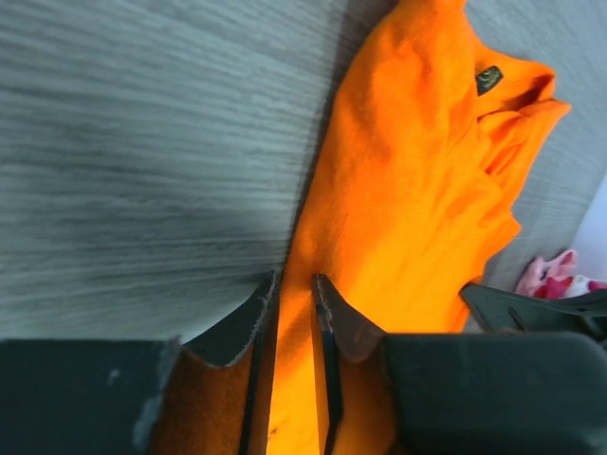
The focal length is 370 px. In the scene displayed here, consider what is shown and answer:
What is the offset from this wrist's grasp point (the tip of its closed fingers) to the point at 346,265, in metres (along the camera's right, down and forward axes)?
(0.022, -0.002, 0.014)

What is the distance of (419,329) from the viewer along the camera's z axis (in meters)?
0.26

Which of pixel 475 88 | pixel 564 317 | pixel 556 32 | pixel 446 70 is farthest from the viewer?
pixel 564 317

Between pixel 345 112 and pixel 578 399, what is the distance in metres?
0.12

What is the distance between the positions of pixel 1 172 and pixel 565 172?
45.8cm

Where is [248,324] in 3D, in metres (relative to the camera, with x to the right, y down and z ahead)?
(-0.013, 0.023, 0.089)

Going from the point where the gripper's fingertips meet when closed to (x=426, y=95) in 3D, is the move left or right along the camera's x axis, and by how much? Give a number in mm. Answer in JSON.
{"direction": "right", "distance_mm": 52}

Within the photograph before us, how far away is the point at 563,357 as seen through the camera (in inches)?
1.31

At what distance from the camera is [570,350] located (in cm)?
3.4

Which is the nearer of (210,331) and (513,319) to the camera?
(210,331)

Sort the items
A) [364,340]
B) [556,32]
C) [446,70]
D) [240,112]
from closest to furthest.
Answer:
[364,340]
[240,112]
[446,70]
[556,32]

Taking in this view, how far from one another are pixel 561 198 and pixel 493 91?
28.5cm

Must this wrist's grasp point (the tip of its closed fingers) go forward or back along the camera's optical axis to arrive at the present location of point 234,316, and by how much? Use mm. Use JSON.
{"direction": "back", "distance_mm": 54}

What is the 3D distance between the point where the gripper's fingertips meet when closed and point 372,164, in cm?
5.4

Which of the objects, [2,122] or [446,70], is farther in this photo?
[446,70]

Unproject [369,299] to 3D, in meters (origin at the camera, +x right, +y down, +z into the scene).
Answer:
(0.034, 0.036, 0.193)

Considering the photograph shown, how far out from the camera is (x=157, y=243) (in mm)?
114

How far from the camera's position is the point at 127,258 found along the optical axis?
109 mm

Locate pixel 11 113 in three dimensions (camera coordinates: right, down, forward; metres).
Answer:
(-0.063, -0.025, 0.080)

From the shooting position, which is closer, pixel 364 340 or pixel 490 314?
pixel 364 340

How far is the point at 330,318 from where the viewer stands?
0.09 m

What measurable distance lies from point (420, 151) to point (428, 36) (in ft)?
0.15

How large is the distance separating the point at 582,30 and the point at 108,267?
1.145 ft

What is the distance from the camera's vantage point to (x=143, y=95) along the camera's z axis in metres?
0.10

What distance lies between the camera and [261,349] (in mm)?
82

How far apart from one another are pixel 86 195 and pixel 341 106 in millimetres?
88

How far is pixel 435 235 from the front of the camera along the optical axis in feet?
0.72
